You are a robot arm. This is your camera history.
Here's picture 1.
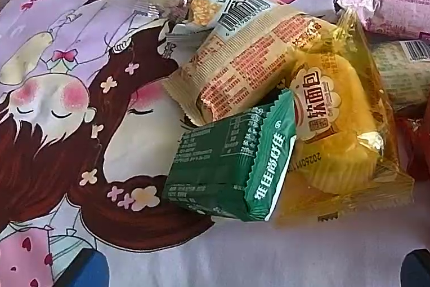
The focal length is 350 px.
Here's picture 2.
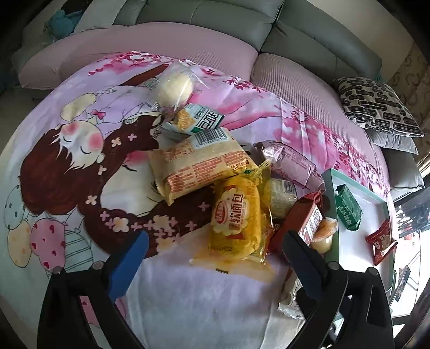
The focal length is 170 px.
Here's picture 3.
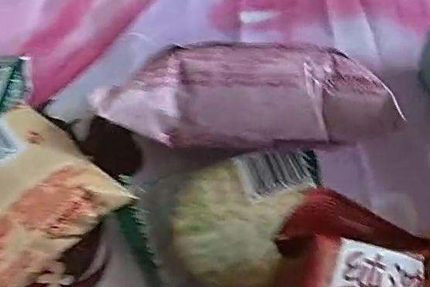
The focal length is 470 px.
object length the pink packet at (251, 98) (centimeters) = 9.8
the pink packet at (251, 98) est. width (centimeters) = 3.7
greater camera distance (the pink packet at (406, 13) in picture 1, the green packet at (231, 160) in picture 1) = pink packet
